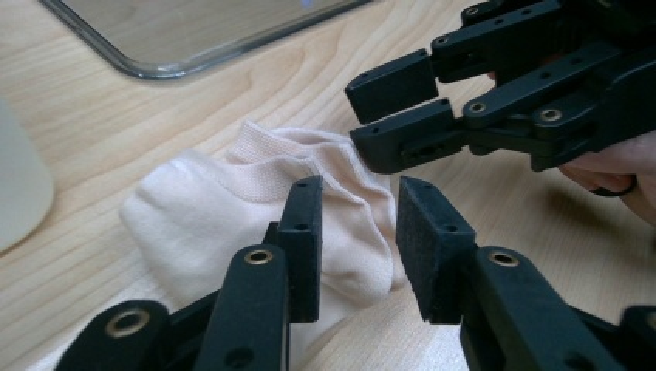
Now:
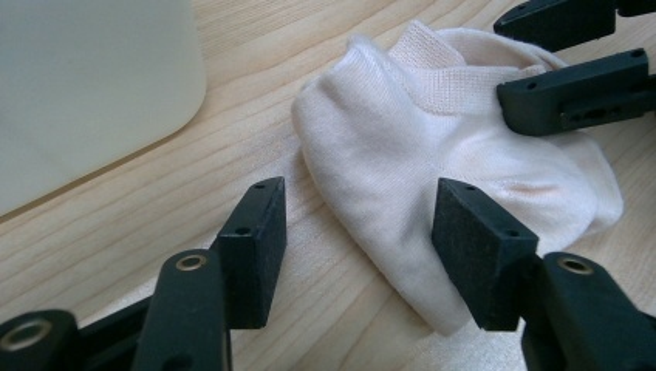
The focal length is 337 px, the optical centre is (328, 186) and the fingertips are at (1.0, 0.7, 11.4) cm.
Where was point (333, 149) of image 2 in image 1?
[159, 243]
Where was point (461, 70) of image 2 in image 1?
[281, 163]
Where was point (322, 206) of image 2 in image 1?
[168, 292]
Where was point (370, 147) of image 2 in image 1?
[194, 234]
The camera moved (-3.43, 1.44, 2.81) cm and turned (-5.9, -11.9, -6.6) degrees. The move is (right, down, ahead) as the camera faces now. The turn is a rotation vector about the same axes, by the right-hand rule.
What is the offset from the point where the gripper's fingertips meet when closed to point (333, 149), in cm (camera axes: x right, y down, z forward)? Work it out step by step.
In image 1: (159, 243)
Lens distortion: small
Without the rotation = (159, 243) rotated by (5.9, 11.9, 6.6) degrees = (237, 191)
Parallax in x = 237 - 333 = -96 px
Pixels from centre = 237 - 328 = -91 px
Depth = (focal length * move right - pixels from centre * move ahead) / parallax = (337 * (-3.43) - (-91) * 2.81) / (-96) = (-1155.91 - (-255.71)) / (-96) = -900.2 / (-96) = 9.4 cm
Right of the camera = (x - centre x) * depth / focal length = (333 - 328) * 9.4 / 337 = 0.1 cm
Down from the camera = (y - centre y) * depth / focal length = (149 - 186) * 9.4 / 337 = -1.0 cm
Offset = (right, down, depth) - fingertips = (0.1, -1.0, 9.4) - (1.0, 0.7, 11.4) = (-0.9, -1.7, -2.0) cm
Is that point where the fingertips would close? no
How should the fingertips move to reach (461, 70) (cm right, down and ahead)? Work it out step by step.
In image 1: (281, 163)
Lens distortion: small
Without the rotation = (281, 163) rotated by (5.9, 11.9, 6.6) degrees = (356, 127)
Parallax in x = 356 - 461 = -105 px
Pixels from centre = 356 - 328 = 28 px
Depth = (focal length * move right - pixels from centre * move ahead) / parallax = (337 * (-3.43) - 28 * 2.81) / (-105) = (-1155.91 - 78.68) / (-105) = -1234.59 / (-105) = 11.8 cm
Right of the camera = (x - centre x) * depth / focal length = (461 - 328) * 11.8 / 337 = 4.7 cm
Down from the camera = (y - centre y) * depth / focal length = (70 - 186) * 11.8 / 337 = -4.1 cm
Offset = (right, down, depth) - fingertips = (4.7, -4.1, 11.8) - (1.0, 0.7, 11.4) = (3.7, -4.8, 0.4) cm
Is that point where the fingertips would close? no
